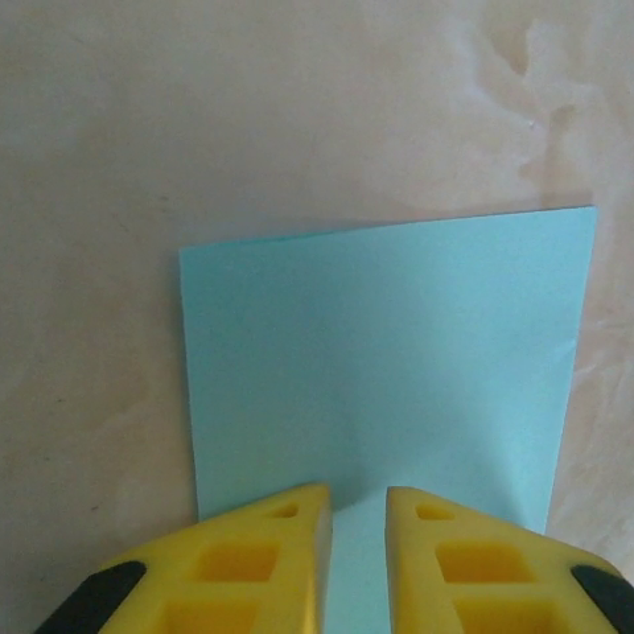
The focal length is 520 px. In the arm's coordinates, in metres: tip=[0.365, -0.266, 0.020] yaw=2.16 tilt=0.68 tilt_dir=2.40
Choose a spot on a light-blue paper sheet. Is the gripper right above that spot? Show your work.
Light-blue paper sheet: pixel (363, 362)
Going straight down, the gripper lands at: (344, 500)
Offset right in the image ~ 0.004 m
Offset up in the image ~ 0.027 m
Image right, in the arm's axes = (cos(yaw), sin(yaw)) = (cos(2.16), sin(2.16)) = (-0.556, 0.831)
Image up, in the arm's axes = (-sin(yaw), cos(yaw)) = (-0.831, -0.556)
Move = offset right * image right + offset up * image up = 0.004 * (-0.556, 0.831) + 0.027 * (-0.831, -0.556) = (-0.025, -0.012) m
Target = tip + move = (0.365, -0.266) + (-0.025, -0.012) = (0.340, -0.278) m
Distance to move = sqrt((-0.025)**2 + (-0.012)**2) = 0.028 m
Lined up (within 0.02 m)? 0.028 >= 0.02, so no
